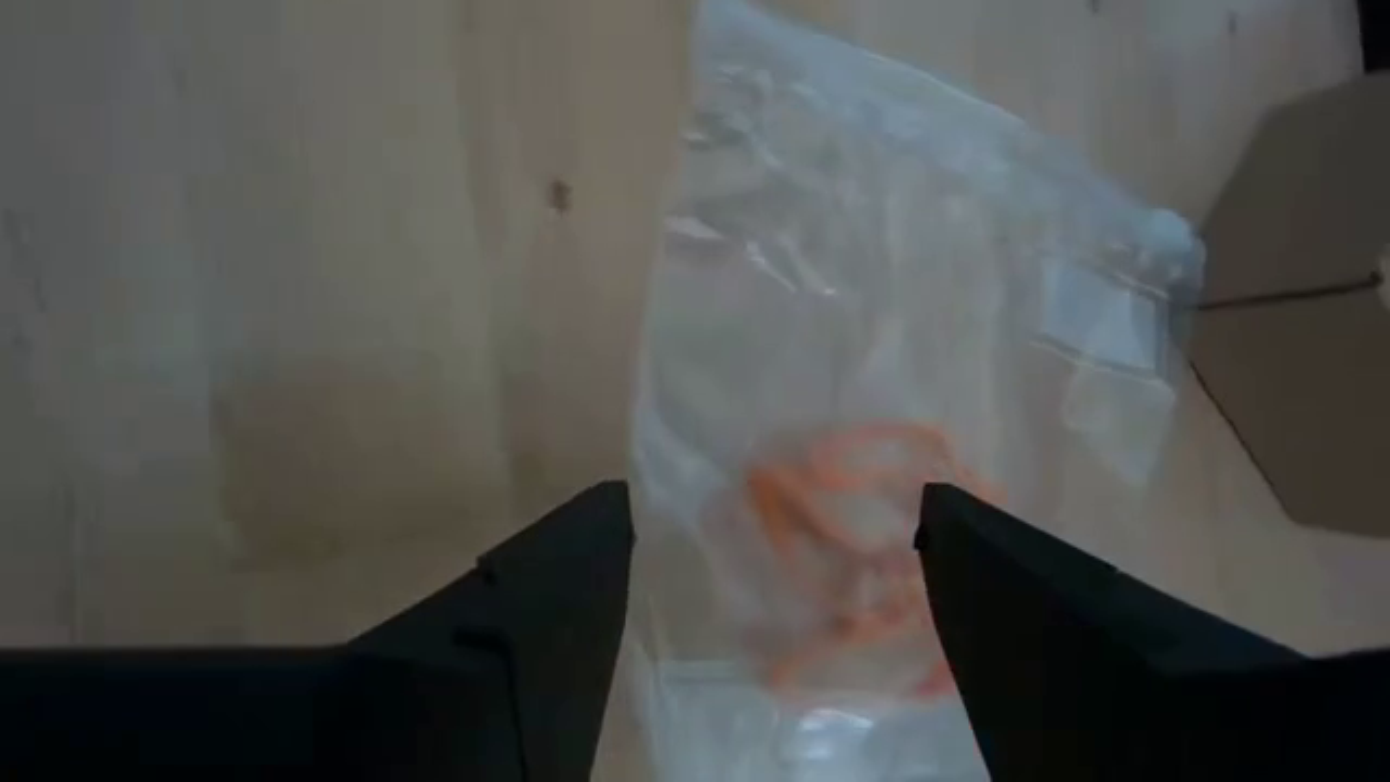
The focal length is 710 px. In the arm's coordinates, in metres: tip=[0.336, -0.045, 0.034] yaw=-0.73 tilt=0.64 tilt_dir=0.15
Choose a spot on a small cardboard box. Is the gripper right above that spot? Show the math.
Small cardboard box: pixel (1291, 335)
Spot straight below the gripper: (675, 505)
Error right in the picture ≈ 0.167 m
Error up in the picture ≈ 0.044 m
Picture right, in the arm's axes = (cos(yaw), sin(yaw)) = (cos(-0.73), sin(-0.73)) = (0.745, -0.667)
Picture up, in the arm's axes = (-sin(yaw), cos(yaw)) = (0.667, 0.745)
Move = error right × picture right + error up × picture up = 0.167 × (0.745, -0.667) + 0.044 × (0.667, 0.745) = (0.154, -0.079) m
Goal = tip + move = (0.336, -0.045) + (0.154, -0.079) = (0.490, -0.124) m
Distance to move = √(0.154² + (-0.079)²) = 0.173 m
Lined up (within 0.02 m)? 0.173 ≥ 0.02, so no
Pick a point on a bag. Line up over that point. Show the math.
Bag: pixel (924, 294)
Spot straight below the gripper: (675, 505)
Error right in the picture ≈ 0.065 m
Error up in the picture ≈ 0.050 m
Picture right, in the arm's axes = (cos(yaw), sin(yaw)) = (cos(-0.73), sin(-0.73)) = (0.745, -0.667)
Picture up, in the arm's axes = (-sin(yaw), cos(yaw)) = (0.667, 0.745)
Move = error right × picture right + error up × picture up = 0.065 × (0.745, -0.667) + 0.050 × (0.667, 0.745) = (0.082, -0.006) m
Goal = tip + move = (0.336, -0.045) + (0.082, -0.006) = (0.418, -0.051) m
Distance to move = √(0.082² + (-0.006)²) = 0.082 m
Lined up already (within 0.02 m)? 0.082 ≥ 0.02, so no
